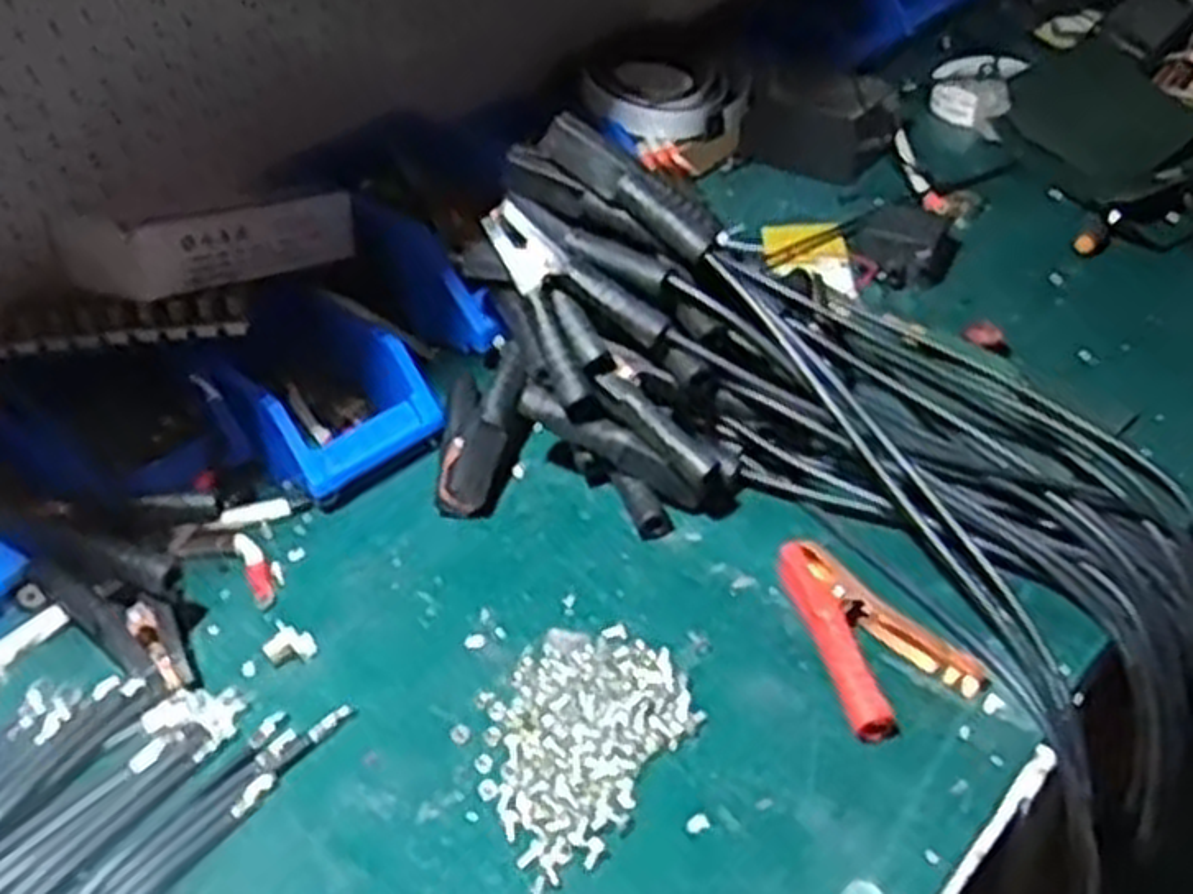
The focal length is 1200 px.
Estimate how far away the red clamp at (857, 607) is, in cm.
72.7
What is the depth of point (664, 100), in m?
1.143
